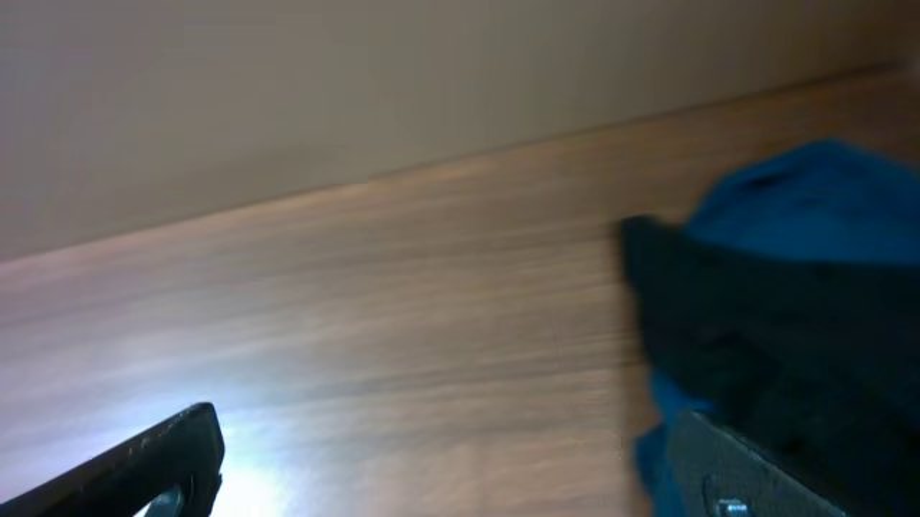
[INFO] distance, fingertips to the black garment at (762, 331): 307 millimeters
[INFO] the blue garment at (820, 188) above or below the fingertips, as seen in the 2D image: above
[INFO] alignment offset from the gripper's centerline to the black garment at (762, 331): right: 210 millimeters, then down: 106 millimeters
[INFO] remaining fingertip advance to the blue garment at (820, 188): 276 millimeters
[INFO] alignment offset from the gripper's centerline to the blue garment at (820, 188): right: 279 millimeters, then down: 28 millimeters
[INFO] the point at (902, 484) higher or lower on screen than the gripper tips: lower
